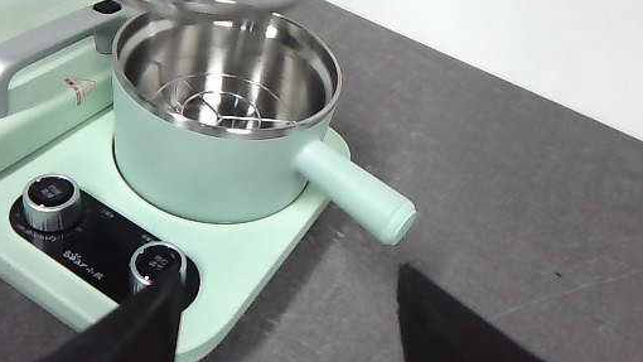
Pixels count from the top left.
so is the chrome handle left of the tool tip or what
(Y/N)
Y
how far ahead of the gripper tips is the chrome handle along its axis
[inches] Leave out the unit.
12.7
